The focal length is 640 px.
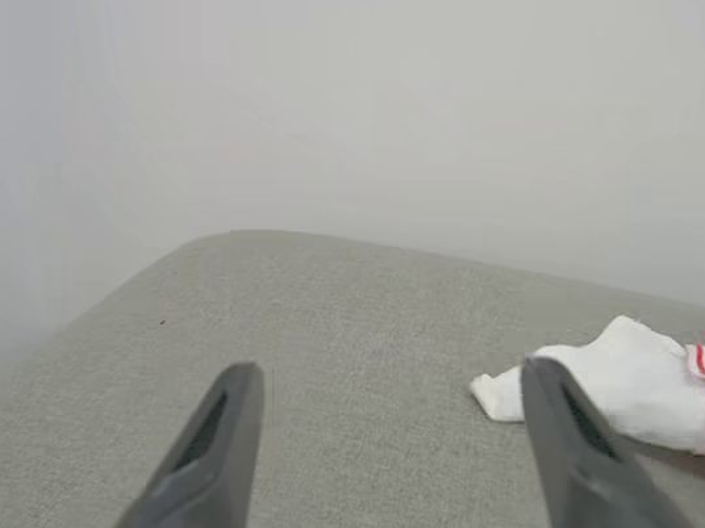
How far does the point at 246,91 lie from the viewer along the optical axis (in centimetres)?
69.7

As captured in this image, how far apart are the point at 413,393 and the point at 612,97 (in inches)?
15.37

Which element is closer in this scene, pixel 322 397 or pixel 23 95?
pixel 322 397

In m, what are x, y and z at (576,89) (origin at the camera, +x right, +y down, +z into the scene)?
(0.206, -0.160, 0.597)

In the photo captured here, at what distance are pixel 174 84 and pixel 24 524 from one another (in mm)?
545

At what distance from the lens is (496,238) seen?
67.1cm

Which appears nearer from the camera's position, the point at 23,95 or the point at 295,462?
the point at 295,462

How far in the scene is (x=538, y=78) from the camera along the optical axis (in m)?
0.603

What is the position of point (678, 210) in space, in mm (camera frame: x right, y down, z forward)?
(315, -52, 609)

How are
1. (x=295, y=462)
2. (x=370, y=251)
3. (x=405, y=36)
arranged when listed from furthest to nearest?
(x=405, y=36) → (x=370, y=251) → (x=295, y=462)

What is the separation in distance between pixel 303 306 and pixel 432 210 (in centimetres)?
28.7

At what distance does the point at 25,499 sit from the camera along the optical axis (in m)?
0.281

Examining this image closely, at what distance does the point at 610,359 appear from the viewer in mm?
323

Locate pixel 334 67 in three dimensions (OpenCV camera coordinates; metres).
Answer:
(-0.017, -0.192, 0.657)

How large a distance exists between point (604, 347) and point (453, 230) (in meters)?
0.357

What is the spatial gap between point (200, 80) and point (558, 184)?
386 mm

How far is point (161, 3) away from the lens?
0.692 meters

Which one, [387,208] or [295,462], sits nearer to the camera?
[295,462]

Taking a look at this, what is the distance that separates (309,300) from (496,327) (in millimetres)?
126

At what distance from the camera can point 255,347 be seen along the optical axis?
38.6 cm

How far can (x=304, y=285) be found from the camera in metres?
0.464

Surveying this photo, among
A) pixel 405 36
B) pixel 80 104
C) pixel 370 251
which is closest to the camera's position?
pixel 370 251

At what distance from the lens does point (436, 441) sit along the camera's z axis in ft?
1.017
